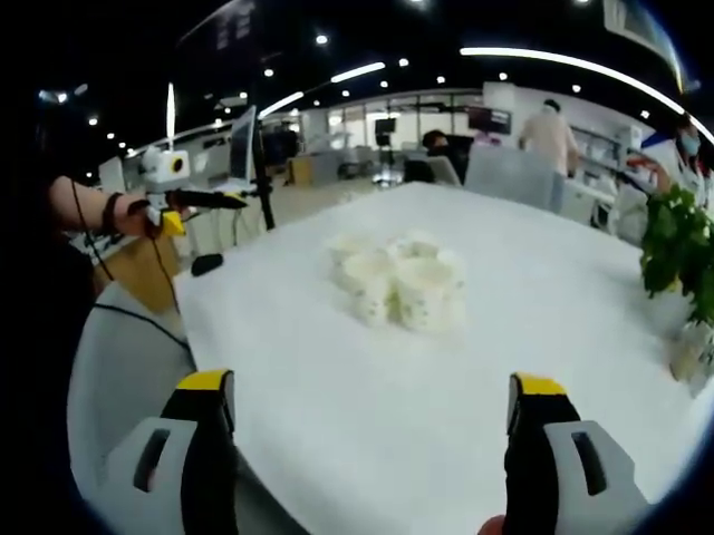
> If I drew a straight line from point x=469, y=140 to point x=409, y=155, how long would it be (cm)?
129.1 cm
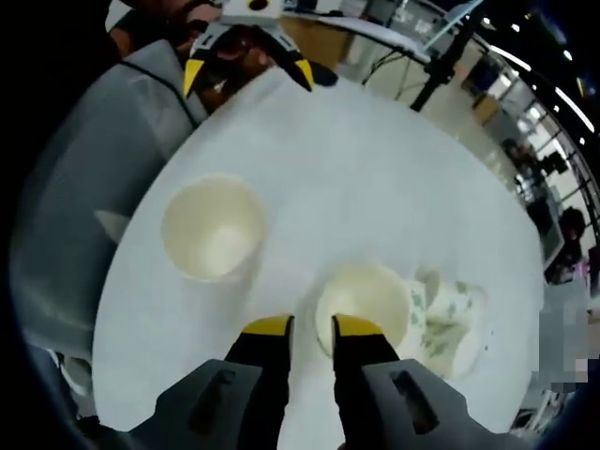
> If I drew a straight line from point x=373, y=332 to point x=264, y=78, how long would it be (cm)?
45.6 cm
